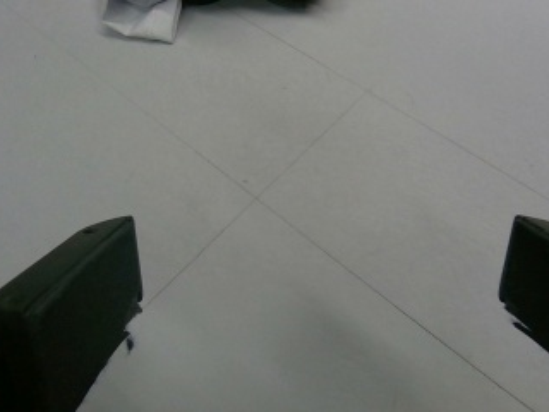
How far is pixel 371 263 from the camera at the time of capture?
0.528 feet

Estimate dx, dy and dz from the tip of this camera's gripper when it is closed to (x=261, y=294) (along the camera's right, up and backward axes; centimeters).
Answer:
(-1.7, -3.0, -4.2)

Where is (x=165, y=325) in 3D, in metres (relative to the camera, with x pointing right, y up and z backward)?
(-0.043, -0.047, -0.148)

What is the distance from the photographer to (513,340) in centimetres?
14.5

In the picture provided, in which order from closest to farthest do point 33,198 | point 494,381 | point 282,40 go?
point 494,381 → point 33,198 → point 282,40

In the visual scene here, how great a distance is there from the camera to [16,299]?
5.9 centimetres

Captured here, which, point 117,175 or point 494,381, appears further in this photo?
point 117,175

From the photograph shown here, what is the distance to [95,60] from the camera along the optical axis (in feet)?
0.709

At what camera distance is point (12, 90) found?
0.204 metres

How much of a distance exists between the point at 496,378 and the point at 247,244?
0.364ft

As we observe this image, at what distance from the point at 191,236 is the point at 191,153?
45 millimetres

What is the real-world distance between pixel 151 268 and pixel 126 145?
0.068m

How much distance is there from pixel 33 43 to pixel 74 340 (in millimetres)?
222

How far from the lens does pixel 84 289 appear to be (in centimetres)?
7.0

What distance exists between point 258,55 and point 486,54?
0.465 feet

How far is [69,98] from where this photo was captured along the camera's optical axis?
0.664ft

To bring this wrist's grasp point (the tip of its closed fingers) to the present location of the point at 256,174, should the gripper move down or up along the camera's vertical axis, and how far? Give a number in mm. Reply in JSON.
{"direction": "up", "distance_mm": 22}

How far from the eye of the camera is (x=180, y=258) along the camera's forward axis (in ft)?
0.529

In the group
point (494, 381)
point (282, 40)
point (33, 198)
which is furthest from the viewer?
point (282, 40)

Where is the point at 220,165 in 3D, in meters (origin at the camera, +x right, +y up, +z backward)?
(-0.026, 0.020, -0.184)

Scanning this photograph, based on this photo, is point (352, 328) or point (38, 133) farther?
point (38, 133)

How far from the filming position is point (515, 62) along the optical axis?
224 millimetres

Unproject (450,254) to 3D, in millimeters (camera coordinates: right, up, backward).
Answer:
(78, -22, -163)

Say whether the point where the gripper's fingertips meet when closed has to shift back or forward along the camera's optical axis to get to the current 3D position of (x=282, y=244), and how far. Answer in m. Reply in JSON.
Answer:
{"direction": "forward", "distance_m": 0.053}

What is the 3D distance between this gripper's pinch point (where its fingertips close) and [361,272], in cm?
5.8

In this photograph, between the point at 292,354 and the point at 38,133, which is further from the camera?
the point at 38,133

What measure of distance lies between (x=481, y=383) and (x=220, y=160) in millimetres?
146
